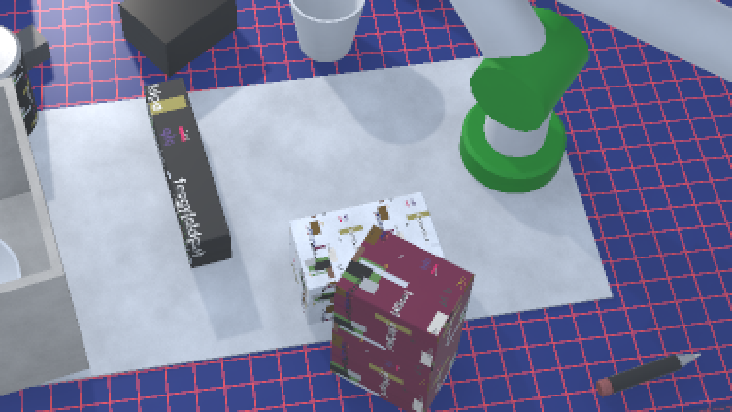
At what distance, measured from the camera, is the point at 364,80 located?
54.53 inches

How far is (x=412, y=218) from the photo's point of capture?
1.224 meters

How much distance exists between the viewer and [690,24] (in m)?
1.172

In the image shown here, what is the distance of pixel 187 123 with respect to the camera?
1.294 meters

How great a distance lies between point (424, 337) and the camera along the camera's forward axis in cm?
107.4

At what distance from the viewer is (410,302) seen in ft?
3.534

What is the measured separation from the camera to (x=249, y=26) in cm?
141.8

